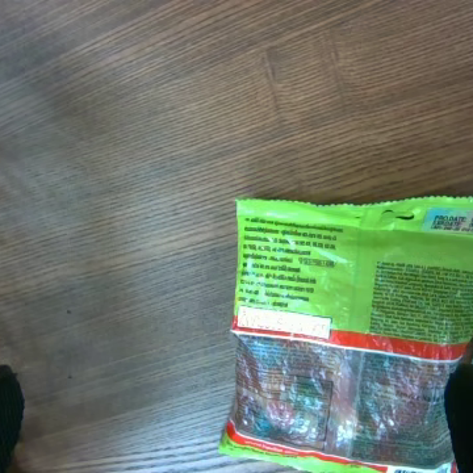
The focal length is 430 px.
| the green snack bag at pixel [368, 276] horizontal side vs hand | right |
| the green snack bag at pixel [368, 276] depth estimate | 22.0cm |
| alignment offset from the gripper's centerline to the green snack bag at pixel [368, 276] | 6.8cm to the right, 4.3cm down |
